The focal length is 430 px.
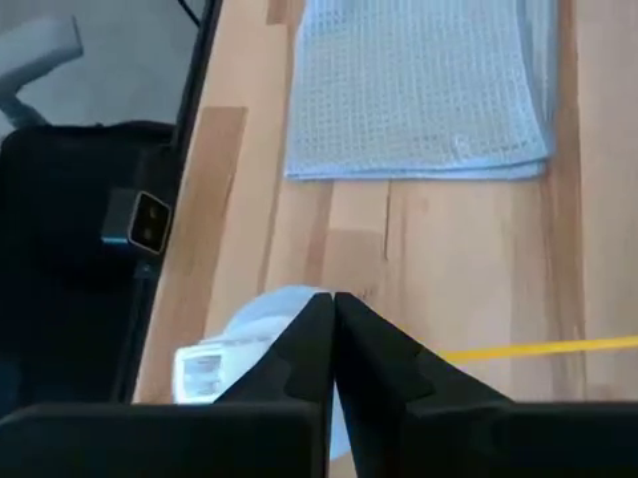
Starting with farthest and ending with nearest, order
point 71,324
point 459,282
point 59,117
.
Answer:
point 59,117, point 71,324, point 459,282

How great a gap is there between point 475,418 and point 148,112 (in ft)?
5.082

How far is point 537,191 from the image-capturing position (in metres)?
0.336

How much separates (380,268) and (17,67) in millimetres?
710

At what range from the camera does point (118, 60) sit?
1507 mm

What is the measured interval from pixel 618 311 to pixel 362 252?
17.6 cm

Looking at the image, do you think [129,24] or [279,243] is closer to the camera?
[279,243]

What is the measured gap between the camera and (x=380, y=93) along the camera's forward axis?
0.380 m

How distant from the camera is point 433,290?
0.328m

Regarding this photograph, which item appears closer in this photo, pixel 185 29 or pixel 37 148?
pixel 37 148

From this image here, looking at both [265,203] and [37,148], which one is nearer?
[265,203]

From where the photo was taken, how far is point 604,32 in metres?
0.365

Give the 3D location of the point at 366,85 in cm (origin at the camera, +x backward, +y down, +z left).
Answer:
(-38.6, -13.5, -4.1)

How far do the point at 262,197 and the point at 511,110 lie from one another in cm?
21.1

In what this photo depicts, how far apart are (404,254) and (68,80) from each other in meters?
1.654

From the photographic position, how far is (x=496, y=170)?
34.3 cm

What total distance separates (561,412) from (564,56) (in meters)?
0.409

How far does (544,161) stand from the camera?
33.7 centimetres

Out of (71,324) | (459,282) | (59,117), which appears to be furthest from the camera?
(59,117)

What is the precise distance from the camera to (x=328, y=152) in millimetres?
371

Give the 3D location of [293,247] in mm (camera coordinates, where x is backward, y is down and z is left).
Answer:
(-358, 7, 22)

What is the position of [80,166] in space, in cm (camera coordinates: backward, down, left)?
(-62.4, -10.8, 35.8)

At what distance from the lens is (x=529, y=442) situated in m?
0.036
